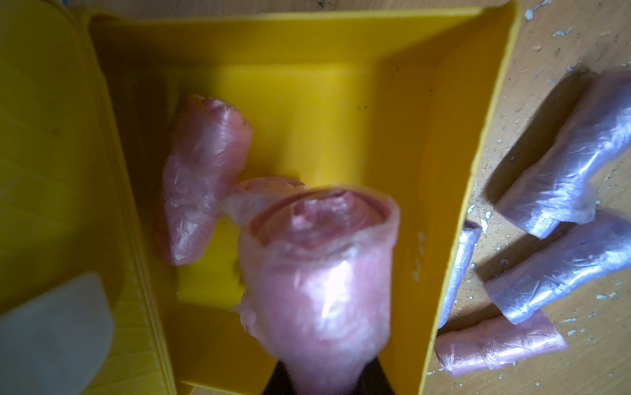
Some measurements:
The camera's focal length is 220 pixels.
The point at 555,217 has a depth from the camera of 16.3 cm.
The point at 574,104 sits 16.6 cm from the camera.
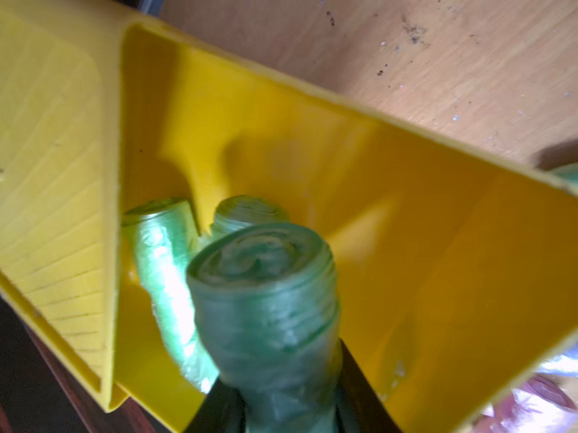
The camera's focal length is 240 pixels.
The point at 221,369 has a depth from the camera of 6.3 cm.
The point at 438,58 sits 21.2 cm from the camera.
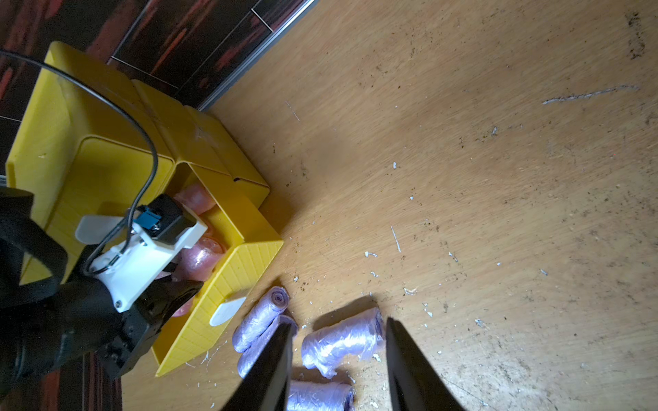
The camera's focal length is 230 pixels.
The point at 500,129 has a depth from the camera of 24.7 cm.
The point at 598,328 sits 19.6 cm from the camera.
